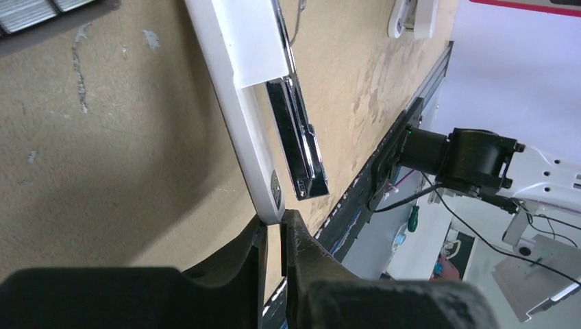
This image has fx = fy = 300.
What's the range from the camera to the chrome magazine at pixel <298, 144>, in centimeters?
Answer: Roughly 12.7 centimeters.
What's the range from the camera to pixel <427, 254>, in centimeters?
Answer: Roughly 270.8 centimeters.
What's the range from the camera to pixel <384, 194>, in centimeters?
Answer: Roughly 49.3 centimeters.
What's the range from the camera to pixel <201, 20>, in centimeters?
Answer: Roughly 9.7 centimeters.
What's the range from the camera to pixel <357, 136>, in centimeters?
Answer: Roughly 32.0 centimeters.
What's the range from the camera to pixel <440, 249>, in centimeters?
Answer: Roughly 281.7 centimeters.
